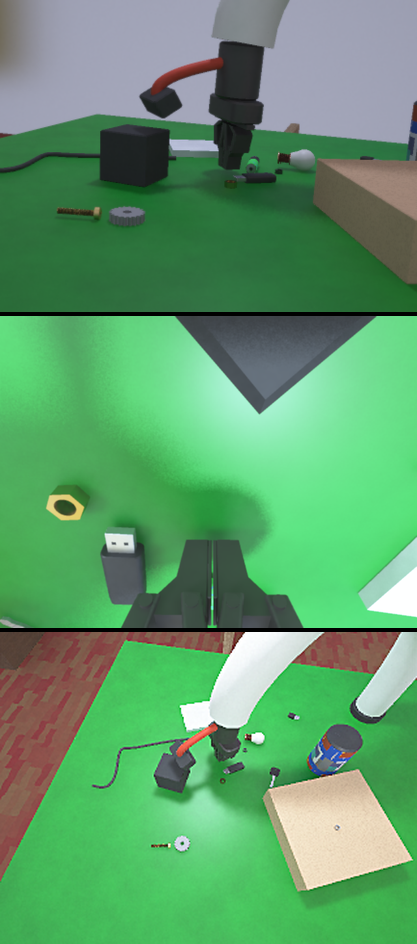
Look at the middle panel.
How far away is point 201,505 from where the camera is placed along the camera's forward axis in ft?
0.35

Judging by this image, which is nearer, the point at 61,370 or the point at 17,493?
the point at 61,370

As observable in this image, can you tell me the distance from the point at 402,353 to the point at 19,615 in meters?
0.23

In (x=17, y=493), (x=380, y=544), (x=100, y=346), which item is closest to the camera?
(x=100, y=346)

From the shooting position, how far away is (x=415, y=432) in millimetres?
90

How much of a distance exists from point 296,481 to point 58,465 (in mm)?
95

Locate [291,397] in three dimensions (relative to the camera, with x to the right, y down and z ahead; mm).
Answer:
(28, -25, 82)

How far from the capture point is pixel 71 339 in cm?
7.1

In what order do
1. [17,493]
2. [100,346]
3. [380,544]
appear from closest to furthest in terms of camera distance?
[100,346] → [17,493] → [380,544]

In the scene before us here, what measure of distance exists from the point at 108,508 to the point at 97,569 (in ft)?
0.14

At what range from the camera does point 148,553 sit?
0.12m

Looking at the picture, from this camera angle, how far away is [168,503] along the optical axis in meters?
0.10

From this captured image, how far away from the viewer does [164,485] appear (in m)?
0.10

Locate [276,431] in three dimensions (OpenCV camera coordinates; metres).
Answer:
(0.025, -0.015, 0.088)

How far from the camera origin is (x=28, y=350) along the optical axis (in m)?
0.07

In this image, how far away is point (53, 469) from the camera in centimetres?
9.4

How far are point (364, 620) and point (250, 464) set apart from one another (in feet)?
0.50

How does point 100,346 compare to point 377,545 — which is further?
point 377,545

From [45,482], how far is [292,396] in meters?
0.10

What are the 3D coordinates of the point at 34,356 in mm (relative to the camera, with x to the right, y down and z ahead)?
(-52, -35, 73)

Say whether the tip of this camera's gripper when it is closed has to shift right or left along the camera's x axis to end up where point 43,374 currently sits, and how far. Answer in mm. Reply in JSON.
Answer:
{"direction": "left", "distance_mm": 53}

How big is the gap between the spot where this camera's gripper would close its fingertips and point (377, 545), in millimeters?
85

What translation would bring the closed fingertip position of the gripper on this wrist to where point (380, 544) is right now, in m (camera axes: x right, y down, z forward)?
(0.085, -0.001, 0.013)

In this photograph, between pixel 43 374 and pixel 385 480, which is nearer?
pixel 43 374

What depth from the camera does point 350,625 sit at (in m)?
0.17

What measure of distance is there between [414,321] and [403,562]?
0.369ft
